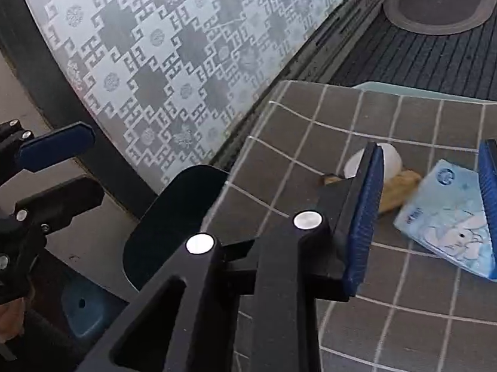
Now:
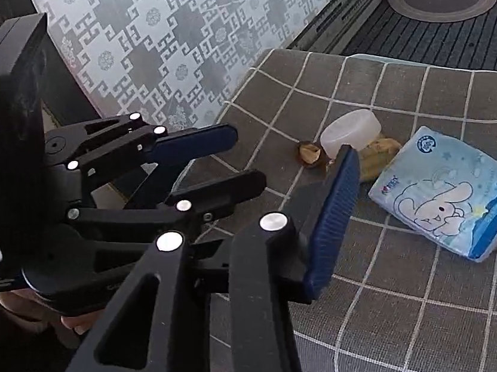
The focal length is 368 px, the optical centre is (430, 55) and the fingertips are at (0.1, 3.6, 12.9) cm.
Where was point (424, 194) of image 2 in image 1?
[445, 223]
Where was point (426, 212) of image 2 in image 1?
[448, 239]
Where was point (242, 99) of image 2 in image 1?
[265, 134]
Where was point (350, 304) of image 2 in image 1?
[384, 324]
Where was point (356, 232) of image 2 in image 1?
[382, 258]
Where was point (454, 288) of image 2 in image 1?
[477, 306]
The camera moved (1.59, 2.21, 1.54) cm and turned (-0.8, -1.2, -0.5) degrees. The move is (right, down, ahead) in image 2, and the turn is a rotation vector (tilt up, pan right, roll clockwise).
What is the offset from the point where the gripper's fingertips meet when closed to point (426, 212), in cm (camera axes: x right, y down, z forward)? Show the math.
In image 1: (448, 239)
Lens distortion: too large to triangulate
Estimated depth ≈ 18.1 cm
Right of the camera ≈ -0.2 cm
Down from the camera ≈ 8.3 cm
Offset = (right, down, depth) - fingertips = (-0.2, 8.3, 18.1) - (0.1, 3.6, 12.9) = (-0.3, 4.7, 5.2) cm
Between the fingers? no
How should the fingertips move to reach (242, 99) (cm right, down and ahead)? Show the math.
In image 1: (265, 134)
Lens distortion: too large to triangulate
Estimated depth ≈ 23.1 cm
Right of the camera ≈ -13.1 cm
Down from the camera ≈ 3.1 cm
Offset = (right, down, depth) - fingertips = (-13.1, 3.1, 23.1) - (0.1, 3.6, 12.9) = (-13.2, -0.5, 10.2) cm
Between the fingers? no
